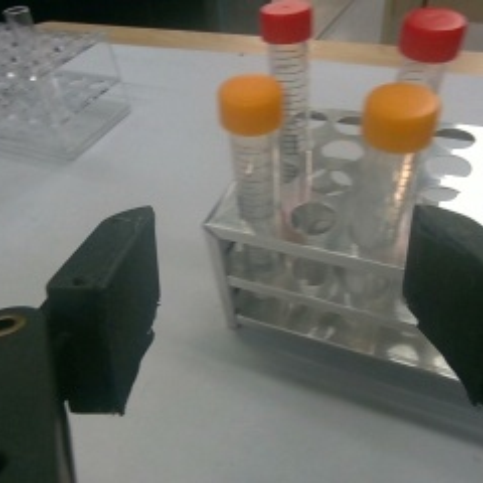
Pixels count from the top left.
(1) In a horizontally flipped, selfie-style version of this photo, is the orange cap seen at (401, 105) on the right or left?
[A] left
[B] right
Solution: [A] left
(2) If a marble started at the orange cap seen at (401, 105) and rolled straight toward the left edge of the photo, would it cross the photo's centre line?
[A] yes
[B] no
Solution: [A] yes
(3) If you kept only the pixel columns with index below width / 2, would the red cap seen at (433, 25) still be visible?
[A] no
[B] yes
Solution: [A] no
